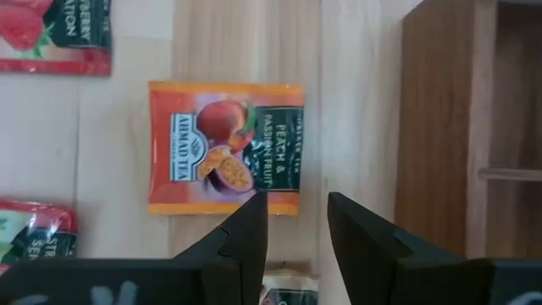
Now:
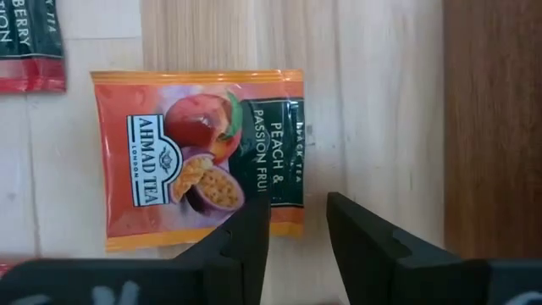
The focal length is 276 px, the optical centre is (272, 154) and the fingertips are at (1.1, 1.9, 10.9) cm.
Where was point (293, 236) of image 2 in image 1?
[290, 215]
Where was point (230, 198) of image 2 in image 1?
[242, 181]
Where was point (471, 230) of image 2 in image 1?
[410, 207]
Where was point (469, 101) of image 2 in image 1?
[415, 106]
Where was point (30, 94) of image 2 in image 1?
[83, 75]
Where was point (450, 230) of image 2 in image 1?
[398, 211]
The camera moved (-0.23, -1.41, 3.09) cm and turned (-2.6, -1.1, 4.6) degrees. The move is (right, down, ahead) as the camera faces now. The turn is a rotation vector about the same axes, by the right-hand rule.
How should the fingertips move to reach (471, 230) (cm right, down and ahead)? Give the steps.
Same point in image 1: (410, 207)
Lens distortion: small
Corrected for the turn = (410, 207) rotated by (2.6, 1.1, -4.6) degrees = (419, 183)
Disparity in x = 419 - 471 = -52 px
Pixels from centre = 419 - 272 = 147 px
Depth = (focal length · move right - pixels from centre · move ahead) / disparity = (276 · (-0.23) - 147 · 3.09) / (-52) = (-63.48 - 454.23) / (-52) = -517.71 / (-52) = 10.0 cm
Right of the camera = (x - centre x) · depth / focal length = (471 - 272) · 10.0 / 276 = 7.2 cm
Down from the camera = (y - centre y) · depth / focal length = (230 - 154) · 10.0 / 276 = 2.8 cm
Offset = (right, down, depth) - fingertips = (7.2, 2.8, 10.0) - (1.1, 1.9, 10.9) = (6.1, 0.9, -0.9) cm
Between the fingers? no
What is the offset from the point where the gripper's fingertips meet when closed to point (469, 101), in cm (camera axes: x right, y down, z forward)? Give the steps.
Same point in image 1: (415, 106)
Lens distortion: small
Corrected for the turn = (415, 106) rotated by (2.6, 1.1, -4.6) degrees = (418, 81)
Disparity in x = 418 - 469 = -51 px
Pixels from centre = 418 - 272 = 146 px
Depth = (focal length · move right - pixels from centre · move ahead) / disparity = (276 · (-0.23) - 146 · 3.09) / (-51) = (-63.48 - 451.14) / (-51) = -514.62 / (-51) = 10.1 cm
Right of the camera = (x - centre x) · depth / focal length = (469 - 272) · 10.1 / 276 = 7.2 cm
Down from the camera = (y - centre y) · depth / focal length = (101 - 154) · 10.1 / 276 = -1.9 cm
Offset = (right, down, depth) - fingertips = (7.2, -1.9, 10.1) - (1.1, 1.9, 10.9) = (6.1, -3.8, -0.8) cm
Between the fingers? no
